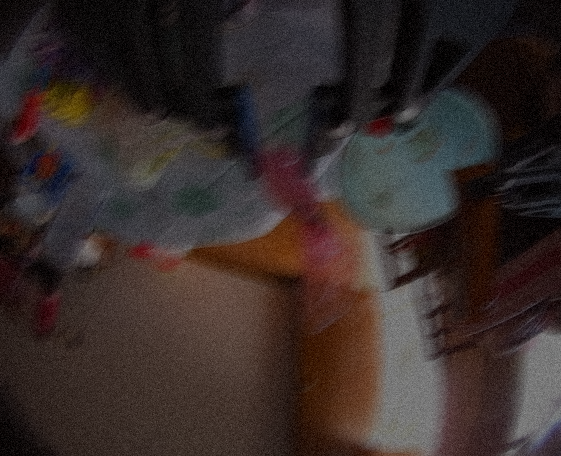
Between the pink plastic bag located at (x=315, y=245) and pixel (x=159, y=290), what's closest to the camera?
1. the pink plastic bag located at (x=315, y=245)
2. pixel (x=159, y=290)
1
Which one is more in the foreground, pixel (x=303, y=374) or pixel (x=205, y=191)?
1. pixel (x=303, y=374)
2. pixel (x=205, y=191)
2
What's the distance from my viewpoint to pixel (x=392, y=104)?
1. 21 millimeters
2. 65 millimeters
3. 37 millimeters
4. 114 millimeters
2
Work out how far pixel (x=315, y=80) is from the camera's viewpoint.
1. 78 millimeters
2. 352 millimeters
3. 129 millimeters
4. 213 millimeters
3
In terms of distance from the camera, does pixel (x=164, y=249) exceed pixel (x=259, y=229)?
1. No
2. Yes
2
